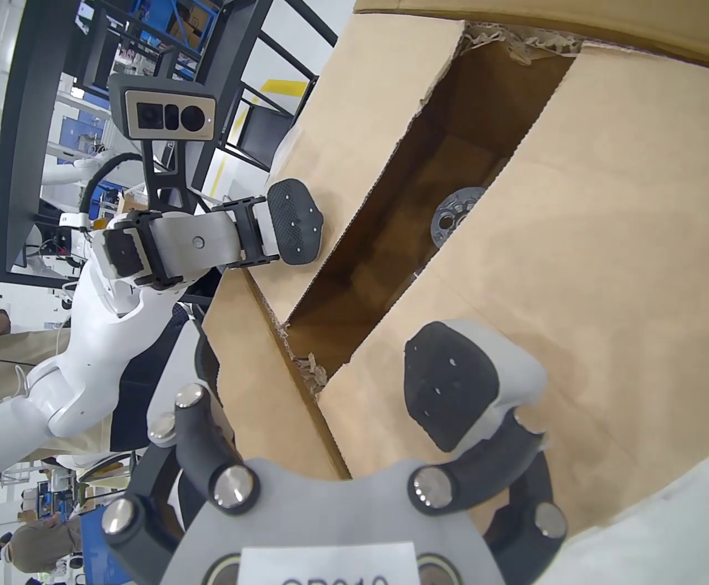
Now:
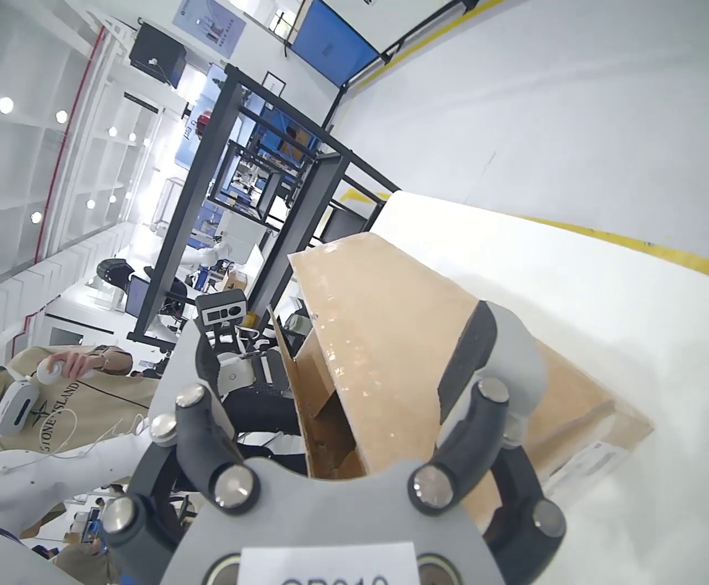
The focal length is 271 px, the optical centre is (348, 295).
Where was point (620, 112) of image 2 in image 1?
out of view
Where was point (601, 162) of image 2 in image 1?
hidden
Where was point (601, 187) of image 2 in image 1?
hidden
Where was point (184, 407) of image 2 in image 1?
on the gripper
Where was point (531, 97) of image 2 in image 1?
out of view
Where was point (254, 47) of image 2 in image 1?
out of view
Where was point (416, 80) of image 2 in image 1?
out of view
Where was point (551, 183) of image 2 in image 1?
hidden
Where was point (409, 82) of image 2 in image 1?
out of view
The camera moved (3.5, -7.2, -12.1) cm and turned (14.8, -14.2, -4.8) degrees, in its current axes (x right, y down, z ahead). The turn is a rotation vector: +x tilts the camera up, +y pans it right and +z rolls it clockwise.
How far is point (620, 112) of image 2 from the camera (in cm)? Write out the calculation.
In image 1: out of view, so can't triangulate
Depth ≈ 82.2 cm
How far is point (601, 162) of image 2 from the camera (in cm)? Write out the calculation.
In image 1: hidden, so can't triangulate
Depth ≈ 83.8 cm
